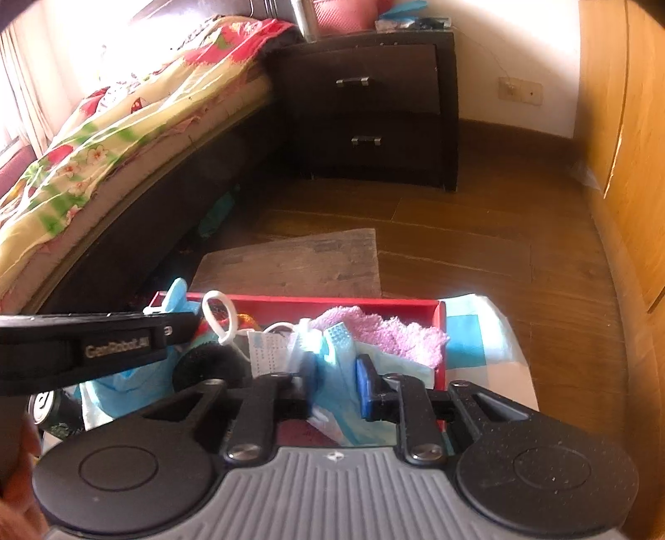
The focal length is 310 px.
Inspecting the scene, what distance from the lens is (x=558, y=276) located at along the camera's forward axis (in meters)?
0.586

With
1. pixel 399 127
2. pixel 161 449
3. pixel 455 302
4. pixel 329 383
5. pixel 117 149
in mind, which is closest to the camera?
pixel 161 449

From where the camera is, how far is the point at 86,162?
0.424 meters

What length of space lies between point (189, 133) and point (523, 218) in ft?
2.899

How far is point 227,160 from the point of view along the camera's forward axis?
0.735 metres

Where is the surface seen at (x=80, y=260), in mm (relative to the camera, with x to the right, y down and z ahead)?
(-476, -53, 433)

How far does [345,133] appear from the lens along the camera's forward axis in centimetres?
84.5

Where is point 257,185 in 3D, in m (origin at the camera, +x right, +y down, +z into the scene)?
(-0.273, -0.366, 1.027)

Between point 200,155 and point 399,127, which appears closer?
point 200,155

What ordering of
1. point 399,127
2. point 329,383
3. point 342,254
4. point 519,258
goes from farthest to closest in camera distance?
1. point 399,127
2. point 519,258
3. point 342,254
4. point 329,383

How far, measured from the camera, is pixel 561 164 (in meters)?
0.880

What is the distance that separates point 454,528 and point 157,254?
2.375 ft

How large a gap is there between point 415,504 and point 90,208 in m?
0.625

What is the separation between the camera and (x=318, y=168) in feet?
3.247

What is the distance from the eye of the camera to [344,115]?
0.793 m

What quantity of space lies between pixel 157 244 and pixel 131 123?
0.282m

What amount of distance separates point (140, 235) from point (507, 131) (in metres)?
1.213

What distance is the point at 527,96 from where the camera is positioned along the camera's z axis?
2.598 ft

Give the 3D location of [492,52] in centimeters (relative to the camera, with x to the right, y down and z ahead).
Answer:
(54.6, -81.9, 72.7)

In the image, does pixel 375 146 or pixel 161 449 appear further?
pixel 375 146

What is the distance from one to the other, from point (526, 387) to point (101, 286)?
0.688 meters

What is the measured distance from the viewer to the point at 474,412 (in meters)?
0.071

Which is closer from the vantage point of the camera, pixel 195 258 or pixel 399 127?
pixel 399 127
